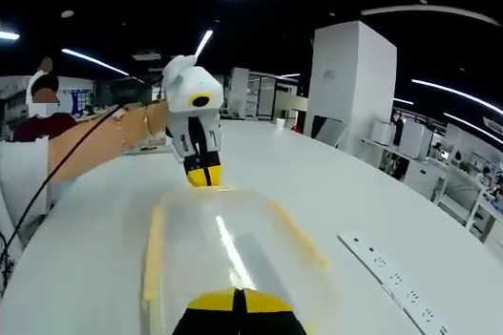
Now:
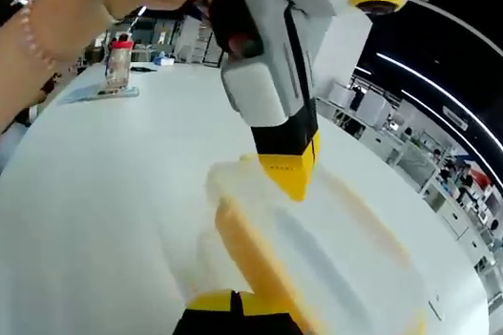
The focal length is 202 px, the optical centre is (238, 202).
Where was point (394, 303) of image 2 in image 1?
[353, 331]
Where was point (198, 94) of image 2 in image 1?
[225, 148]
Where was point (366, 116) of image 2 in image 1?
[408, 149]
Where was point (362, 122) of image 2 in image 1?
[405, 156]
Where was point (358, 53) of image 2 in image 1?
[393, 84]
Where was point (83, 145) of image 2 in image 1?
[121, 187]
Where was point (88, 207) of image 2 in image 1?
[113, 222]
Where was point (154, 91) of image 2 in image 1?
hidden
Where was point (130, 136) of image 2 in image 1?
[155, 182]
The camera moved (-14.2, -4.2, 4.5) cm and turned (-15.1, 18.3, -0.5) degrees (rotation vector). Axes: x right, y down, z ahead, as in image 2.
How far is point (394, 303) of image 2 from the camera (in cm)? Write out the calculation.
In image 1: (353, 331)
Lens distortion: too large to triangulate
Depth ~ 18.1 cm
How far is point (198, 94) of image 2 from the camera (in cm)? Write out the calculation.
In image 1: (225, 148)
Lens distortion: too large to triangulate
Depth ~ 58.7 cm
